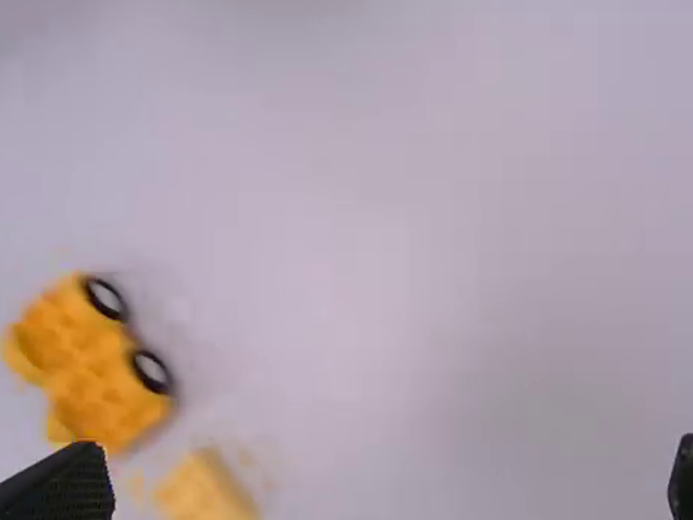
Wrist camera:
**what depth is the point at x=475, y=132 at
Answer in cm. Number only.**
30.7

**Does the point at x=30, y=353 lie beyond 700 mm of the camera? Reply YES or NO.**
NO

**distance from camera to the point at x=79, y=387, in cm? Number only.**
31.1

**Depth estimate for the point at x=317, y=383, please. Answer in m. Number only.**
0.306

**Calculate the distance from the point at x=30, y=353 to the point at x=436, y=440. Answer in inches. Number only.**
8.4

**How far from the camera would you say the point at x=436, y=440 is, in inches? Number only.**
11.4

